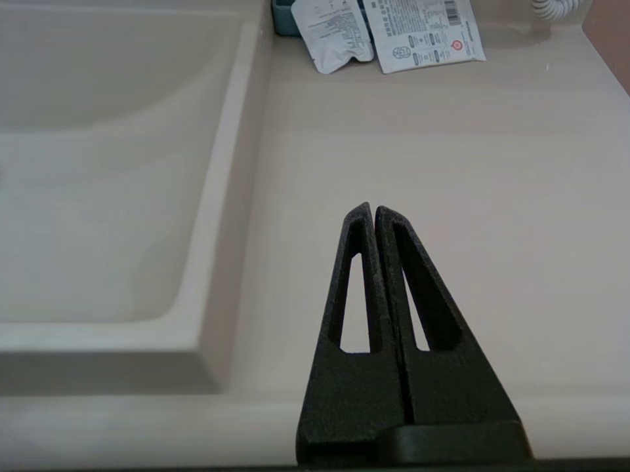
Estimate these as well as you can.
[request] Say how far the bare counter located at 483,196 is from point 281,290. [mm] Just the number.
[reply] 181
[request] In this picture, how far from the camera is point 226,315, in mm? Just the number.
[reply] 261
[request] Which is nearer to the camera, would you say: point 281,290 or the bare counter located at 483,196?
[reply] point 281,290
